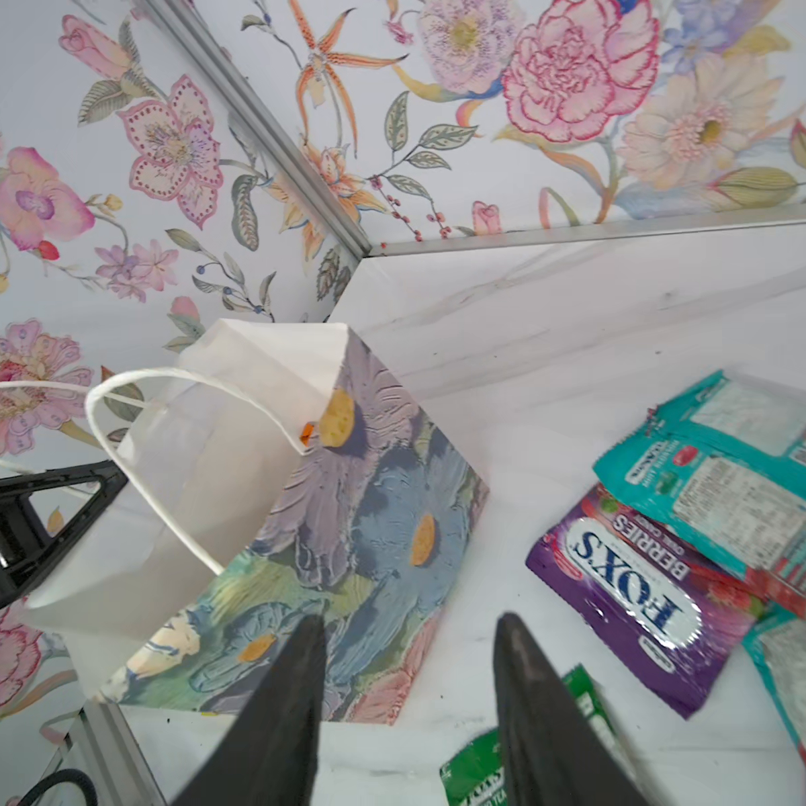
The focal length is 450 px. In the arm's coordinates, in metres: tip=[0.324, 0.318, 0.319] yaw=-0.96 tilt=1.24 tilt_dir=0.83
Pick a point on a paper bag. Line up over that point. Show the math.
Paper bag: pixel (338, 530)
Spot straight below the gripper: (651, 738)
Gap right in the image ≈ -0.100 m
Gap up in the image ≈ 0.080 m
Image right, in the arm's axes = (cos(yaw), sin(yaw)) = (cos(-0.96), sin(-0.96)) = (0.574, -0.819)
Image up, in the arm's axes = (-sin(yaw), cos(yaw)) = (0.819, 0.574)
Move = gap right × image right + gap up × image up = -0.100 × (0.574, -0.819) + 0.080 × (0.819, 0.574) = (0.008, 0.128) m
New position = tip + move = (0.324, 0.318) + (0.008, 0.128) = (0.332, 0.446) m
Length of the move = √(0.008² + 0.128²) = 0.128 m
Lined up before the move (within 0.02 m)? 0.128 ≥ 0.02, so no
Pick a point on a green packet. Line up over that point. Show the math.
Green packet: pixel (472, 776)
Spot straight below the gripper: (651, 738)
Gap right in the image ≈ -0.126 m
Gap up in the image ≈ -0.016 m
Image right, in the arm's axes = (cos(yaw), sin(yaw)) = (cos(-0.96), sin(-0.96)) = (0.574, -0.819)
Image up, in the arm's axes = (-sin(yaw), cos(yaw)) = (0.819, 0.574)
Move = gap right × image right + gap up × image up = -0.126 × (0.574, -0.819) + (-0.016) × (0.819, 0.574) = (-0.085, 0.094) m
New position = tip + move = (0.324, 0.318) + (-0.085, 0.094) = (0.239, 0.412) m
Length of the move = √((-0.085)² + 0.094²) = 0.127 m
Lined up before the move (within 0.02 m)? 0.127 ≥ 0.02, so no
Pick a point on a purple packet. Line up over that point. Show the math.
Purple packet: pixel (669, 611)
Spot straight below the gripper: (651, 738)
Gap right in the image ≈ 0.037 m
Gap up in the image ≈ 0.060 m
Image right, in the arm's axes = (cos(yaw), sin(yaw)) = (cos(-0.96), sin(-0.96)) = (0.574, -0.819)
Image up, in the arm's axes = (-sin(yaw), cos(yaw)) = (0.819, 0.574)
Move = gap right × image right + gap up × image up = 0.037 × (0.574, -0.819) + 0.060 × (0.819, 0.574) = (0.070, 0.004) m
New position = tip + move = (0.324, 0.318) + (0.070, 0.004) = (0.394, 0.322) m
Length of the move = √(0.070² + 0.004²) = 0.070 m
Lined up before the move (within 0.02 m)? 0.070 ≥ 0.02, so no
